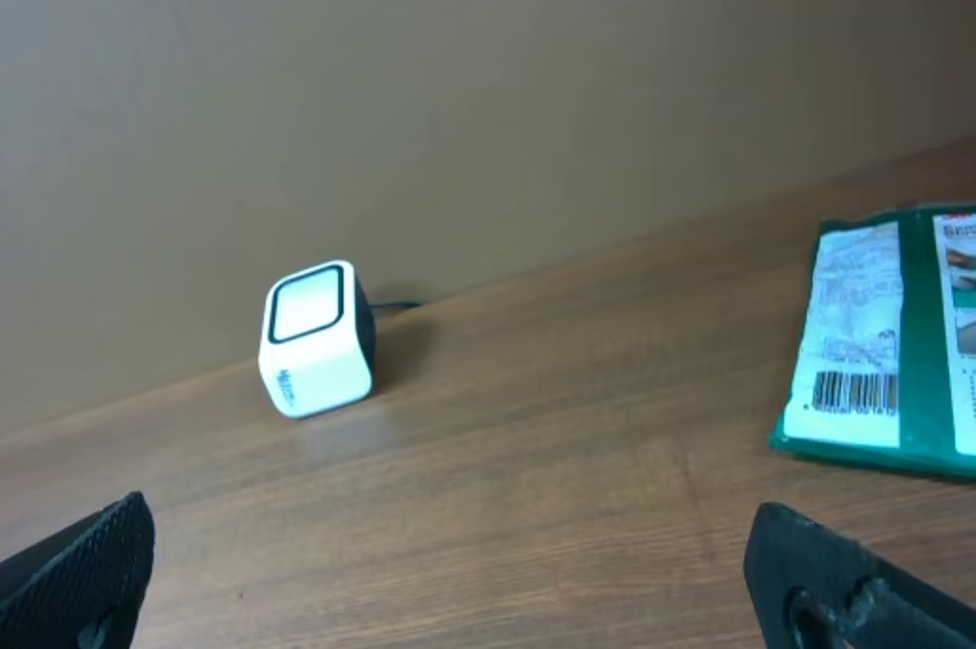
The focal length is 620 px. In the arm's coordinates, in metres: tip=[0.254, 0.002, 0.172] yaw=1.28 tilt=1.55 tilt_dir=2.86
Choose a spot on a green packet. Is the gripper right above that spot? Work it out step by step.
Green packet: at (925, 391)
Spot straight below the gripper: below the image
Gap right in the image ≈ 0.188 m
Gap up in the image ≈ 0.185 m
Image right, in the arm's axes = (cos(yaw), sin(yaw)) = (cos(1.28), sin(1.28)) = (0.287, 0.958)
Image up, in the arm's axes = (-sin(yaw), cos(yaw)) = (-0.958, 0.287)
Move = gap right * image right + gap up * image up = 0.188 * (0.287, 0.958) + 0.185 * (-0.958, 0.287) = (-0.123, 0.233) m
Target = tip + move = (0.254, 0.002) + (-0.123, 0.233) = (0.131, 0.235) m
Length of the move = sqrt((-0.123)^2 + 0.233^2) = 0.263 m
Lined up (within 0.02 m)? 0.263 >= 0.02, so no
